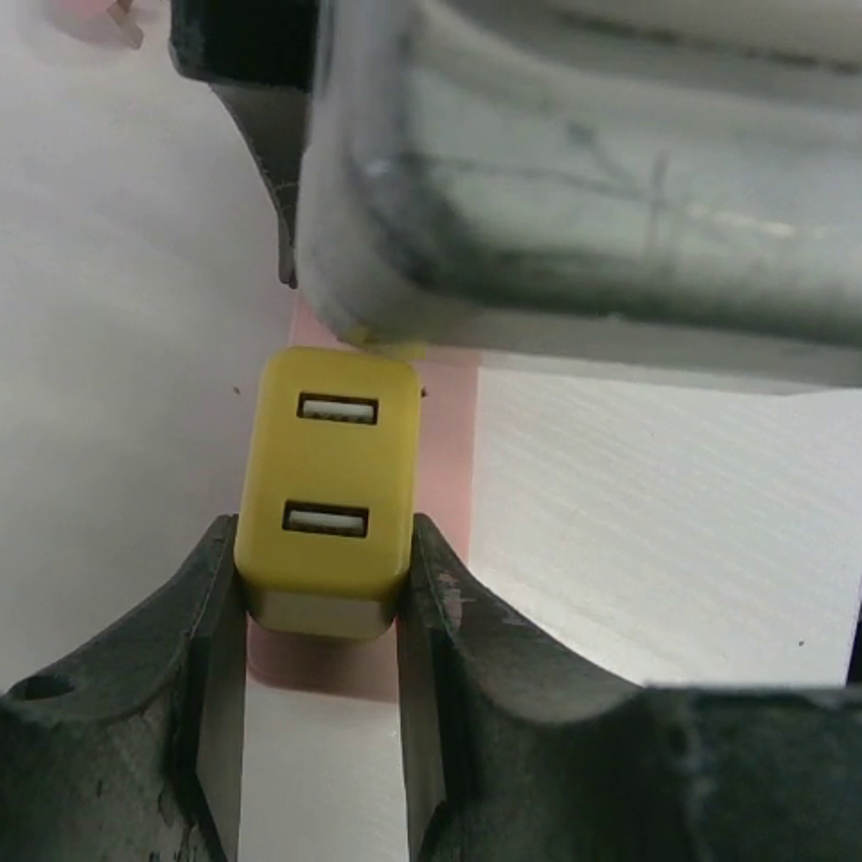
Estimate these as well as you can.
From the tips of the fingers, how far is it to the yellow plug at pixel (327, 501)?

3.7 centimetres

